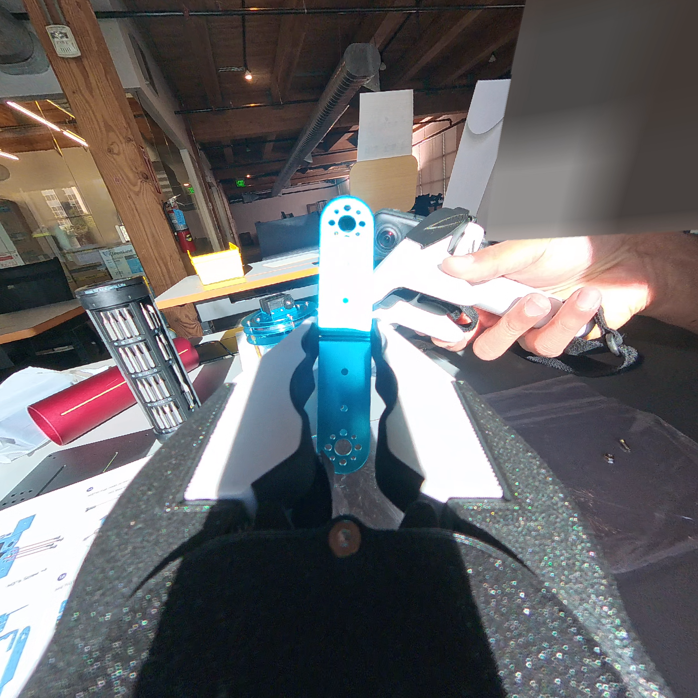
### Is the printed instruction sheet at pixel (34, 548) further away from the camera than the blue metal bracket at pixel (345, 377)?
yep

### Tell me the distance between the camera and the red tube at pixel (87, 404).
approx. 37.0 cm

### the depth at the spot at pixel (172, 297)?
approx. 121.5 cm

